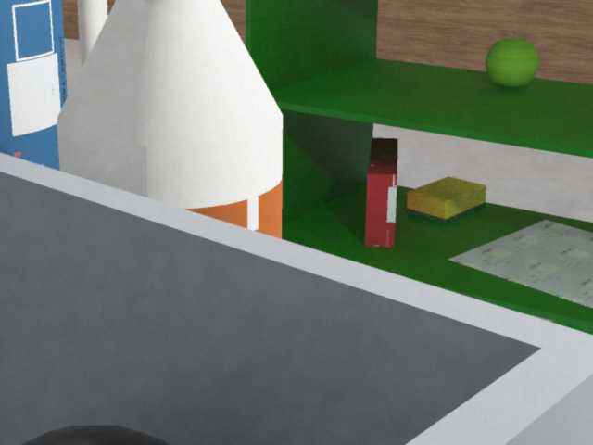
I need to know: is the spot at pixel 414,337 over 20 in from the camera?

no

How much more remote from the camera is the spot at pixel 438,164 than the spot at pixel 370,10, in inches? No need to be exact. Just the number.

59

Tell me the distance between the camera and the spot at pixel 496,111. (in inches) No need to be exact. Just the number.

46

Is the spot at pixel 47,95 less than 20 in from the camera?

yes

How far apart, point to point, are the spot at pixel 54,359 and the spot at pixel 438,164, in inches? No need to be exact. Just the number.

107

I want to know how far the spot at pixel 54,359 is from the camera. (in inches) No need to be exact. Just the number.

10

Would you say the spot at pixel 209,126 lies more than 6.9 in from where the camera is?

yes

